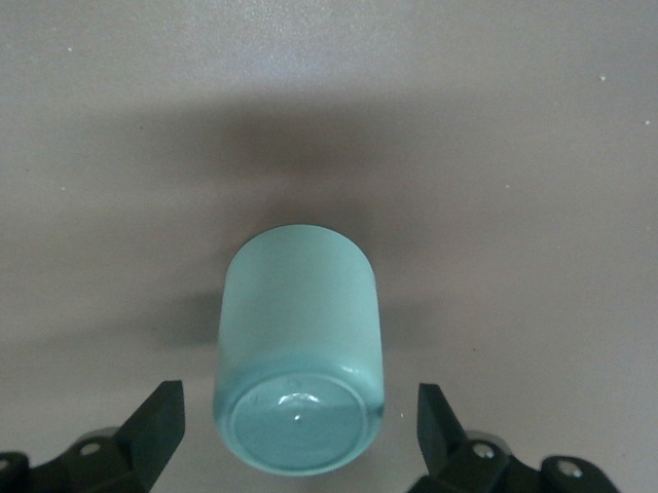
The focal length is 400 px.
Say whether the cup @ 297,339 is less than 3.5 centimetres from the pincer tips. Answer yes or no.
no
